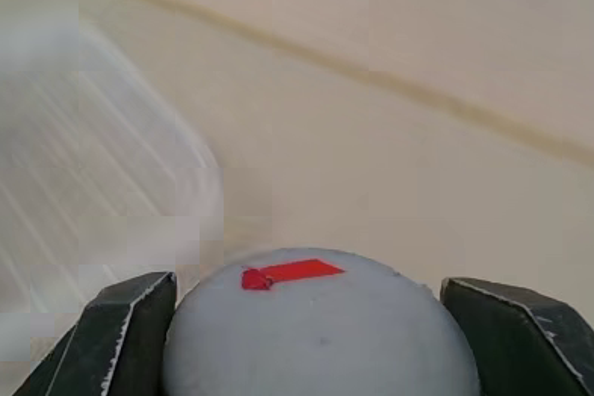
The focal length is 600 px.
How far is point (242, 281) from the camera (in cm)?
9.6
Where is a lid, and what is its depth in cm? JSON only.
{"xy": [321, 384], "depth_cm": 7.8}
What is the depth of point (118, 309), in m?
0.076
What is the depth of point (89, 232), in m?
0.220
